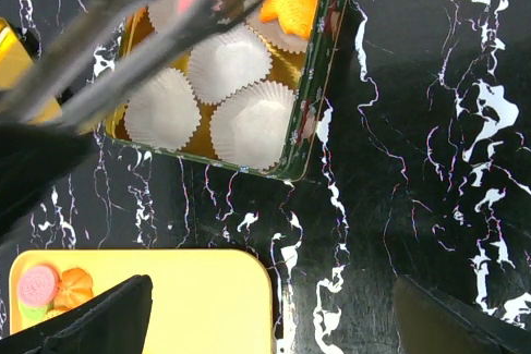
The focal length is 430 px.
Prompt: If the gripper were lined up over the fish cookie at (x=291, y=4) but meant to reach the pink cookie at (x=37, y=288), which way should it shift in the image, left or right?
Response: left

Prompt: Wiping the photo from its left edge toward its right edge, which gets reached sooner, the pink cookie at (x=37, y=288) or the fish cookie at (x=291, y=4)?
Response: the pink cookie

Prompt: Would the pink cookie at (x=37, y=288) have a smaller row number than the fish cookie at (x=291, y=4) in an image array where row 0 is the top?
Response: no

